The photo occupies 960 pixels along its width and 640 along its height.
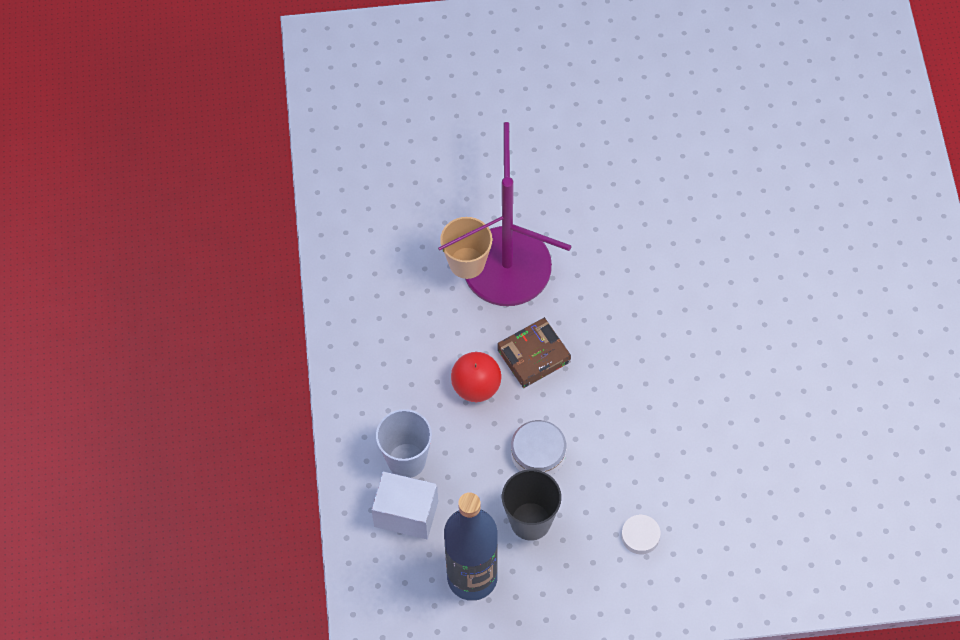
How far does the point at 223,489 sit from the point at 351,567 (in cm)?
111.8

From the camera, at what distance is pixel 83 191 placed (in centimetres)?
439.4

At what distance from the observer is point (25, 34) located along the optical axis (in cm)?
458.3

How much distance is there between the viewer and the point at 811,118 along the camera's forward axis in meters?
3.355

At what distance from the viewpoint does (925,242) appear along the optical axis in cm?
324.7

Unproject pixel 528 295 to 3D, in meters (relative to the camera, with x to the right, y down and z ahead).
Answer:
(0.077, -0.039, 3.195)

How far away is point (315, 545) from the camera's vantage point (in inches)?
158.21

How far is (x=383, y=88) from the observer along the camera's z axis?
133.50 inches

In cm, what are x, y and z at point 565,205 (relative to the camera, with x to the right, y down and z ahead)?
(14.0, -18.8, 328.5)

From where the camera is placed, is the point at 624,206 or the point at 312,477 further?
the point at 312,477

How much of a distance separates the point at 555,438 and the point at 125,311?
58.88 inches

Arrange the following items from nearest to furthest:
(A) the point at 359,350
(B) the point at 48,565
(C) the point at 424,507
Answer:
(C) the point at 424,507, (A) the point at 359,350, (B) the point at 48,565

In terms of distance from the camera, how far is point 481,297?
10.502 feet

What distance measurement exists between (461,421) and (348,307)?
0.887 ft

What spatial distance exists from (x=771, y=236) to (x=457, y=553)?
32.08 inches

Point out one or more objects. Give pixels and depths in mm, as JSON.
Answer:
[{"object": "box", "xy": [405, 505], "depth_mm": 2973}]

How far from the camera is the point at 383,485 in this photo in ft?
9.804

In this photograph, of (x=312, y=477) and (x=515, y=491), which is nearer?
(x=515, y=491)
